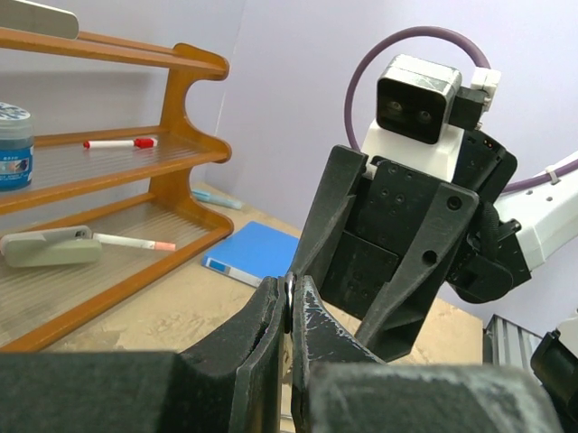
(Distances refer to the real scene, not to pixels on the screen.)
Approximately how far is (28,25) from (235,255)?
411 mm

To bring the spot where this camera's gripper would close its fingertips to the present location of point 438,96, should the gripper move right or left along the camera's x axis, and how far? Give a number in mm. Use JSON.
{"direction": "right", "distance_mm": 77}

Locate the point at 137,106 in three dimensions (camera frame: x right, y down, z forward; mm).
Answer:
(-267, -194, 702)

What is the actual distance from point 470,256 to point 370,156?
0.126 metres

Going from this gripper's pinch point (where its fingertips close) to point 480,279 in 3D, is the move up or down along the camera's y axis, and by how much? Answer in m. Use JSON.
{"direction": "down", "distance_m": 0.024}

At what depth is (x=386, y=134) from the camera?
23.8cm

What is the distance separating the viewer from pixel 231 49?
2.856 ft

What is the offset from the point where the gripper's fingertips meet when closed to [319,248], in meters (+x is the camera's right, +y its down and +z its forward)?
(0.016, -0.009, 0.062)

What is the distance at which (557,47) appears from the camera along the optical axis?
2.025 feet

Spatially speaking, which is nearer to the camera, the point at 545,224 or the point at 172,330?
the point at 545,224

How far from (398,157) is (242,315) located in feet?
0.544

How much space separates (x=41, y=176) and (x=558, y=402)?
0.643m

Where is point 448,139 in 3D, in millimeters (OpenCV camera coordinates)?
(94, -45, 223)

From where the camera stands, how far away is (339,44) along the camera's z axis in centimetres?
76.9

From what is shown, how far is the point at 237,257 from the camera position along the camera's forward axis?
669 mm

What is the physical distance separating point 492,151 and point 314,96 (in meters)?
0.589

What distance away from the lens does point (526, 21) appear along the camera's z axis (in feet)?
2.061

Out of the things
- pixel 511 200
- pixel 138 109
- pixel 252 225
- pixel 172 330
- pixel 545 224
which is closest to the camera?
pixel 545 224

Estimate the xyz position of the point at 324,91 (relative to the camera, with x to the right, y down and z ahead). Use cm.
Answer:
(7.5, -25.9, 80.4)

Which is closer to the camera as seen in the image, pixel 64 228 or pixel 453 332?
pixel 64 228

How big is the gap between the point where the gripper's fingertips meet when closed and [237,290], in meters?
0.474

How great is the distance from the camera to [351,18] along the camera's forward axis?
2.451ft

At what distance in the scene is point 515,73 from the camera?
2.128 ft

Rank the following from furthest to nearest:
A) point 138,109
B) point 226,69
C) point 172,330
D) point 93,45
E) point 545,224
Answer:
point 138,109 → point 226,69 → point 172,330 → point 93,45 → point 545,224

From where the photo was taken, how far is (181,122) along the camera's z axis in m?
0.706

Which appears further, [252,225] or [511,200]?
[252,225]

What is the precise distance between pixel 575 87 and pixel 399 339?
0.640 m
